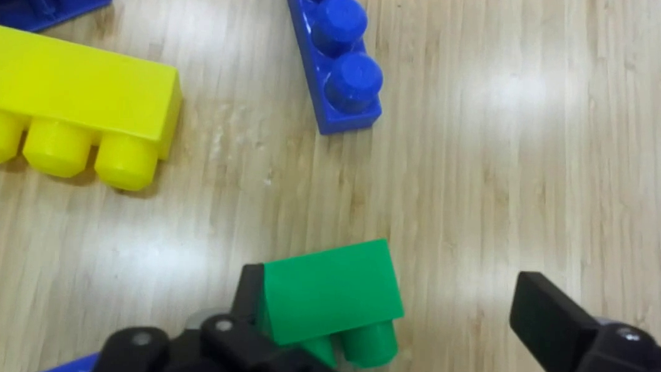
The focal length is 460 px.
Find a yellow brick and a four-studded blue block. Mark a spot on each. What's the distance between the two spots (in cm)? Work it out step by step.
Yellow brick: pixel (88, 96), depth ≈ 21.0 cm
Four-studded blue block: pixel (330, 21), depth ≈ 22.9 cm
Difference across the image ≈ 11.9 cm
Depth difference = 22.9 - 21.0 = 1.9 cm
Total distance = sqrt(difference across the image^2 + depth difference^2) = sqrt(11.9^2 + 1.9^2) = 12.1 cm
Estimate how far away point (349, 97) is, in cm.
23.1
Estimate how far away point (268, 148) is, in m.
0.252
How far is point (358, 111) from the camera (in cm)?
24.3
